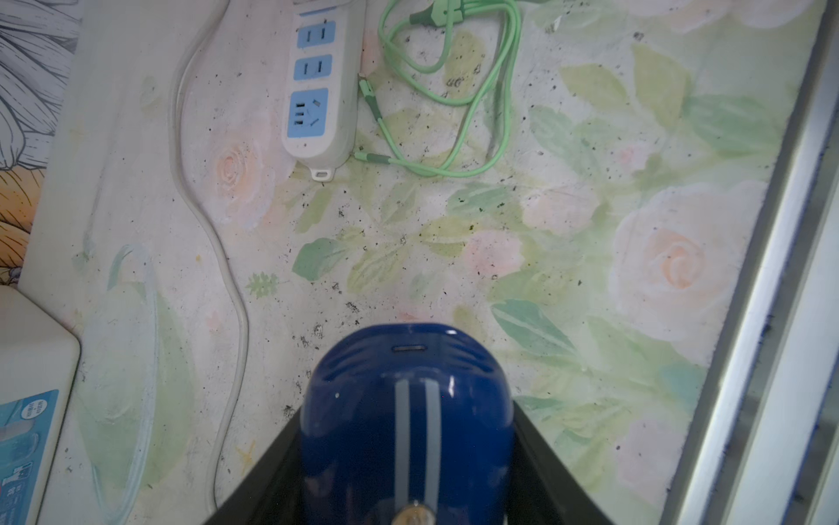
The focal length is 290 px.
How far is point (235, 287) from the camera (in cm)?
26.9
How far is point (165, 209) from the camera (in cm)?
30.8
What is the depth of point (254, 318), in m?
0.260
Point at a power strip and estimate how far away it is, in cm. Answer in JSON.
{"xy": [324, 57], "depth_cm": 21.7}
